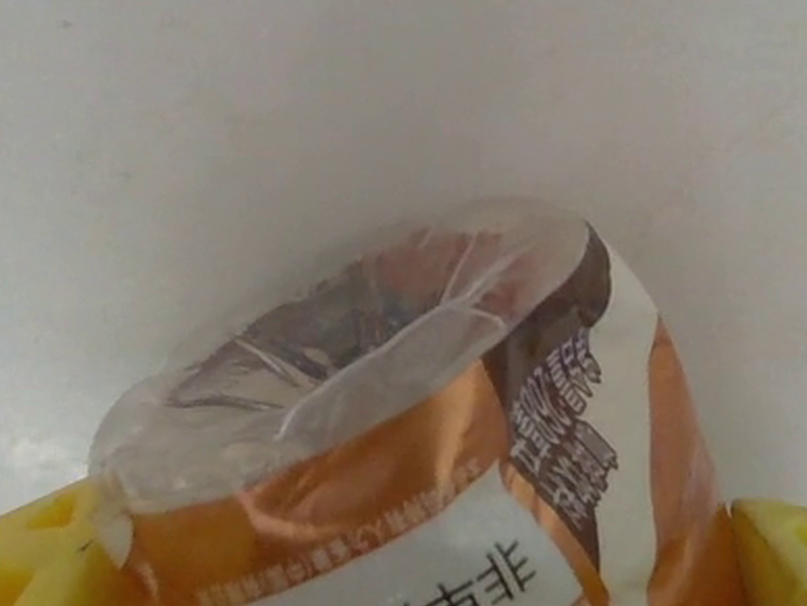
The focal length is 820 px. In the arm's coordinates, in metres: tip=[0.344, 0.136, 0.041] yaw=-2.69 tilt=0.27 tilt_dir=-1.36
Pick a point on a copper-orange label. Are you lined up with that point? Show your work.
Copper-orange label: at (410, 573)
Going straight down, the gripper lands at: (459, 532)
Gap right in the image ≈ -0.005 m
Gap up in the image ≈ 0.009 m, ignoring height (the point only appears below the landing spot because of the viewpoint)
Image right, in the arm's axes = (cos(yaw), sin(yaw)) = (cos(-2.69), sin(-2.69)) = (-0.900, -0.436)
Image up, in the arm's axes = (-sin(yaw), cos(yaw)) = (0.436, -0.900)
Move = gap right × image right + gap up × image up = -0.005 × (-0.900, -0.436) + 0.009 × (0.436, -0.900) = (0.008, -0.006) m
New position = tip + move = (0.344, 0.136) + (0.008, -0.006) = (0.352, 0.130) m
Length of the move = √(0.008² + (-0.006)²) = 0.010 m
Lined up (within 0.02 m)? 0.010 < 0.02, so yes
